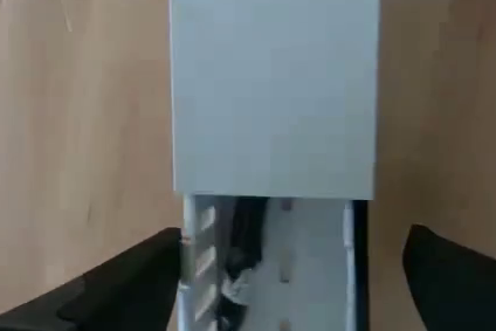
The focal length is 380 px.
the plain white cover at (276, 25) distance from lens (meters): 0.085
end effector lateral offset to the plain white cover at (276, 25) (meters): left 0.005
